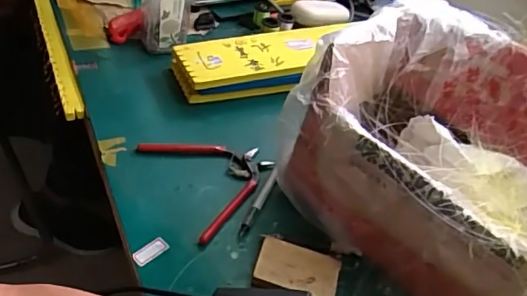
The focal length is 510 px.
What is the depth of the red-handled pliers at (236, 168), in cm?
53.7
